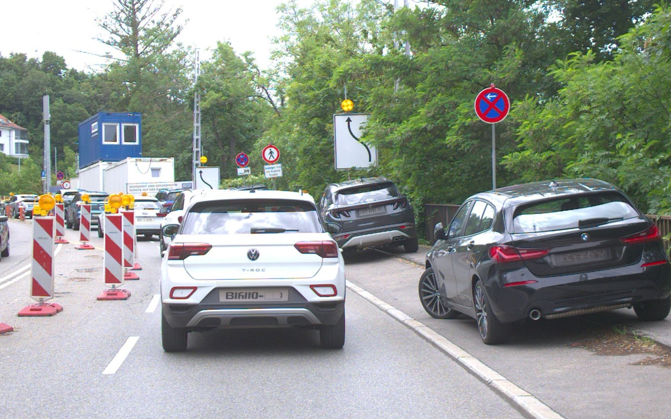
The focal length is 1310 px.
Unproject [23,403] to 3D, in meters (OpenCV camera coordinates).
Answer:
(-2.31, 1.43, 9.66)

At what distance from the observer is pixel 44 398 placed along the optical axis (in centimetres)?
994

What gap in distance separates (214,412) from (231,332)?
97.9 inches

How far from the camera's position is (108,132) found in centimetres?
7552

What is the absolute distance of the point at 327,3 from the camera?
171ft

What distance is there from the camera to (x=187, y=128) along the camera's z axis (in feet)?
250

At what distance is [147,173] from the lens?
222ft

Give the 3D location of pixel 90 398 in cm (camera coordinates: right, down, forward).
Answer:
(-184, 142, 986)

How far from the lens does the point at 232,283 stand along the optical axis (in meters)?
11.6

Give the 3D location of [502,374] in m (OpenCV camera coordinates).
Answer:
(1.36, 1.33, 10.61)

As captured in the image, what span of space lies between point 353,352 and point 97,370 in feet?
7.74

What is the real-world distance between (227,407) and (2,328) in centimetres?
564

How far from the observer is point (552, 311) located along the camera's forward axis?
39.0 feet

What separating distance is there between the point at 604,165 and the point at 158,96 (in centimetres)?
5602

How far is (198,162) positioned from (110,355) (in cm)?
6137

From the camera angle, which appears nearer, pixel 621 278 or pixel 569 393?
pixel 569 393

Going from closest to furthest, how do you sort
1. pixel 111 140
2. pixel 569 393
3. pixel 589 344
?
pixel 569 393 < pixel 589 344 < pixel 111 140

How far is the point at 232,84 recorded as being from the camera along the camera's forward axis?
7103 centimetres

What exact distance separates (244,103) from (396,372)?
61516 mm

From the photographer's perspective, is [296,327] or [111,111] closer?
[296,327]

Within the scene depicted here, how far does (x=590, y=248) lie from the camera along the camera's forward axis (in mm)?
11740

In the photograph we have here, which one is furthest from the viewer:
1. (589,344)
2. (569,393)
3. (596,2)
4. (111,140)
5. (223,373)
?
(111,140)

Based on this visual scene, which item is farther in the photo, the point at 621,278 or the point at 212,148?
the point at 212,148
